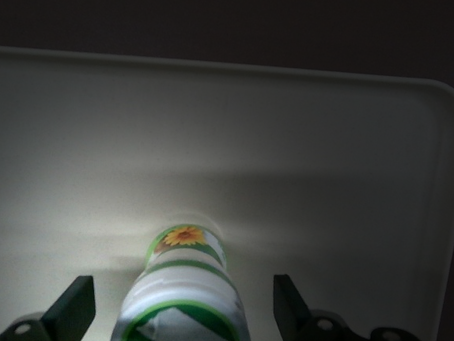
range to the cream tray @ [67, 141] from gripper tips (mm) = 106
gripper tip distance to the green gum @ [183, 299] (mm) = 44
